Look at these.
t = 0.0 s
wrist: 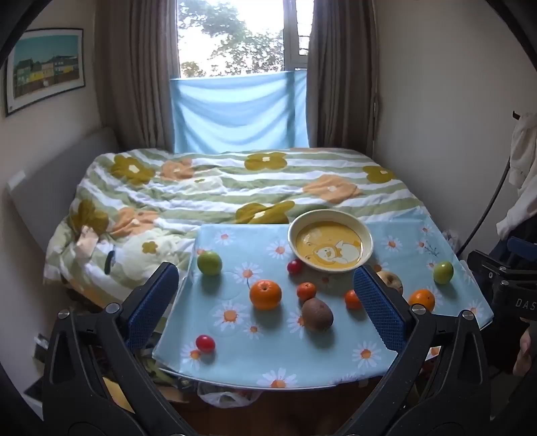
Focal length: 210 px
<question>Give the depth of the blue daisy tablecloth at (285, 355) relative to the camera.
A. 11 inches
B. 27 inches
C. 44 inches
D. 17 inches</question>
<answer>A.</answer>
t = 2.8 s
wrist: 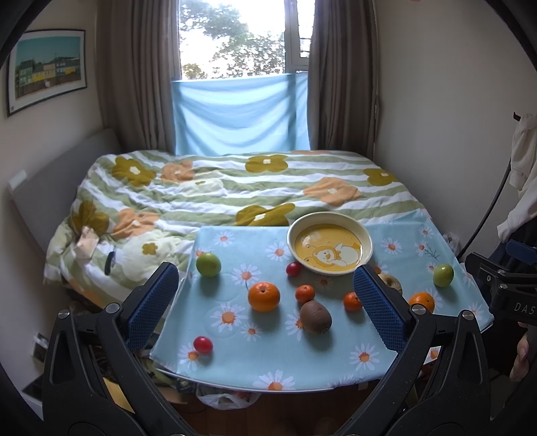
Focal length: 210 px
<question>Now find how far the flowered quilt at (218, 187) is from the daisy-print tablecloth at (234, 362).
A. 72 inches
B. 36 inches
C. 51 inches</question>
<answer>B.</answer>
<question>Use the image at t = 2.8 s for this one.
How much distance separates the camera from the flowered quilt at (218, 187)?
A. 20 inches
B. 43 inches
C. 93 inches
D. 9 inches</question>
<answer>B.</answer>
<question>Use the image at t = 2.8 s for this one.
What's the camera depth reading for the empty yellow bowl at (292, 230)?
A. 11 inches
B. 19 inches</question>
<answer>B.</answer>
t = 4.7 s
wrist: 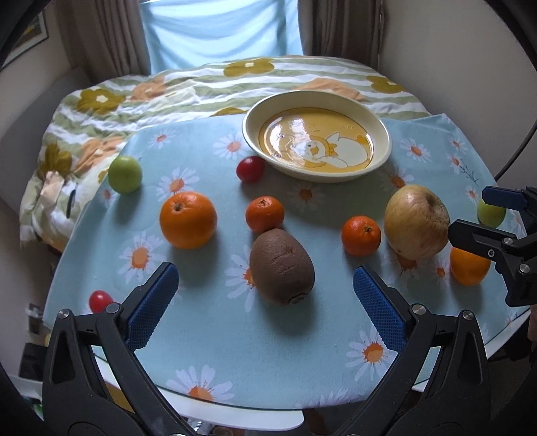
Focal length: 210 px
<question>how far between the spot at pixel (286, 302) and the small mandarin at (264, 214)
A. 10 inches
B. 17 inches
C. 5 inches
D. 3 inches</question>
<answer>D.</answer>
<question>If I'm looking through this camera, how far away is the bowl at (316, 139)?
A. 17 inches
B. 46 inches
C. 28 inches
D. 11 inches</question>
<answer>D.</answer>
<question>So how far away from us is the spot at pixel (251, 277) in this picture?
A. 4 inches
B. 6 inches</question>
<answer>B.</answer>
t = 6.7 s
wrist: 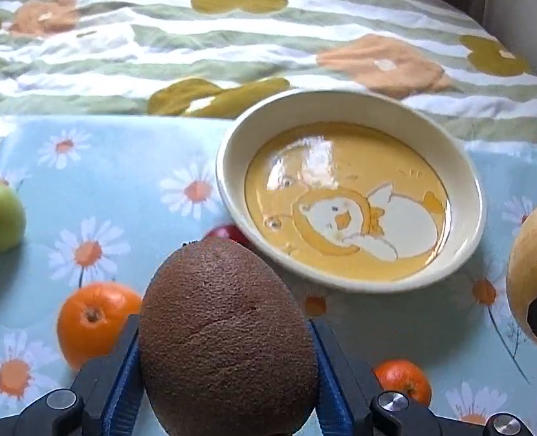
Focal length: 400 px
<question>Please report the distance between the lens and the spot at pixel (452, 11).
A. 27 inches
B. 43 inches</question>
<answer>B.</answer>
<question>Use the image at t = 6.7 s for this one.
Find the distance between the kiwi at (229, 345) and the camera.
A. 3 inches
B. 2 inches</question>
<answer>A.</answer>
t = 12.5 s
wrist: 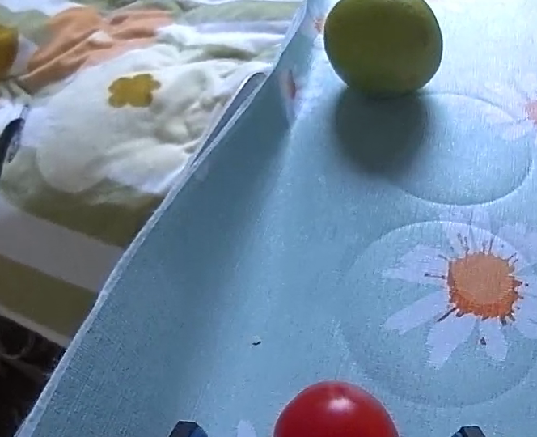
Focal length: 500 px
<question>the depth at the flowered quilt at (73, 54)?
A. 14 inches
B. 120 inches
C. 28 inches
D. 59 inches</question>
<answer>C.</answer>
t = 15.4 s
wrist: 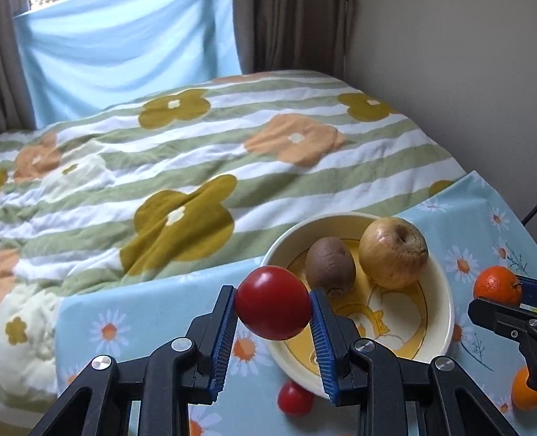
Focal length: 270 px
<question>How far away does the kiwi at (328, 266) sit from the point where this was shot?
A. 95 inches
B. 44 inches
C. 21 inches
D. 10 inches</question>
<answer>D.</answer>
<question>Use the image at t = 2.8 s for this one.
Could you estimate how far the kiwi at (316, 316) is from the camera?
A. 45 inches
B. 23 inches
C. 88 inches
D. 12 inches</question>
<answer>D.</answer>
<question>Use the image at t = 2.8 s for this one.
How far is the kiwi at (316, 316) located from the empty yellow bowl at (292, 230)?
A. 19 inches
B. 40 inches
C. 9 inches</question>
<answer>C.</answer>
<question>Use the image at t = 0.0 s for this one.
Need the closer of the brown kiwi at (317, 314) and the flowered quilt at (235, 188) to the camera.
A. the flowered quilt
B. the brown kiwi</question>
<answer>B.</answer>
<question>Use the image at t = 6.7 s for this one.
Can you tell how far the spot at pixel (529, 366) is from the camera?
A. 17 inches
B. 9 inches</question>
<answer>B.</answer>
